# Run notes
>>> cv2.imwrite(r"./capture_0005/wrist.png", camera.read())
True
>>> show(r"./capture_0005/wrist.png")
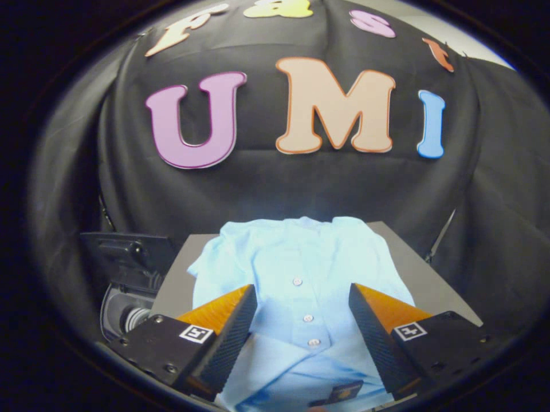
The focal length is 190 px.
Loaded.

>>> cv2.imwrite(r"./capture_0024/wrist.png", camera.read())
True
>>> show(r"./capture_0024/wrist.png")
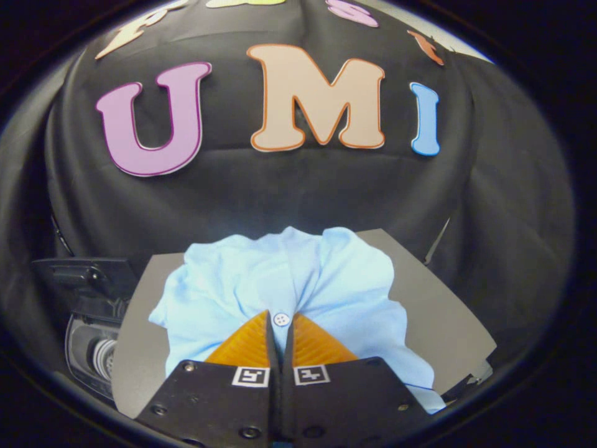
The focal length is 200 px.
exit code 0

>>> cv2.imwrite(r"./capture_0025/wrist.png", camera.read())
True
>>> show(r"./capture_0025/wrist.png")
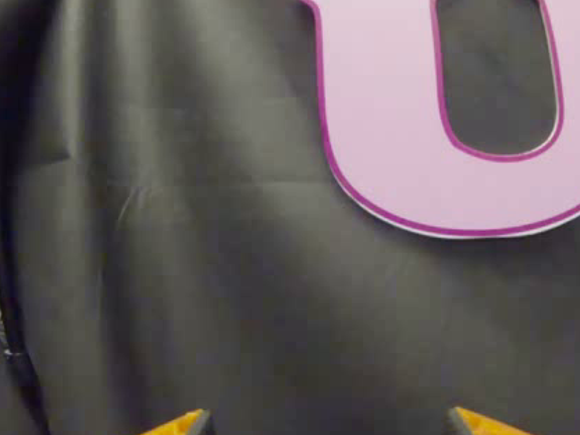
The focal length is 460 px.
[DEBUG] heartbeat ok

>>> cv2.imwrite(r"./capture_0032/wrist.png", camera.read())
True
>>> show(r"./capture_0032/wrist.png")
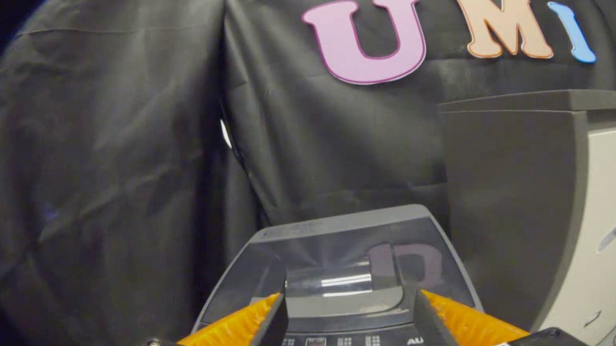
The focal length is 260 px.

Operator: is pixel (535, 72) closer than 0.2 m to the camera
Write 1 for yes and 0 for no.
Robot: 0
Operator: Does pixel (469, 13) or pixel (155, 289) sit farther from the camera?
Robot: Pixel (469, 13) is further.
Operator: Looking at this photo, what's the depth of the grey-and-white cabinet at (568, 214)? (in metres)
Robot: The depth is 0.105 m.
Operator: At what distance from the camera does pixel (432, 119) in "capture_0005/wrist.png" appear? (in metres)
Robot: Depth: 0.379 m.
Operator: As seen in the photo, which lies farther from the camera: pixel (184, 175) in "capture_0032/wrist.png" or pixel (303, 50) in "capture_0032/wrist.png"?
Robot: That would be pixel (303, 50) in "capture_0032/wrist.png".
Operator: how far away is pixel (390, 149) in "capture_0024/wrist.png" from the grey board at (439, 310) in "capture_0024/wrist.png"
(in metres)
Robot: Approximately 0.460 m.
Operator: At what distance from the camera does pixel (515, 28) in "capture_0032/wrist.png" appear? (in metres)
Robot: I'd say 0.414 m.
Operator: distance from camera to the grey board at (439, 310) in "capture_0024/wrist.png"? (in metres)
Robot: Around 0.160 m.
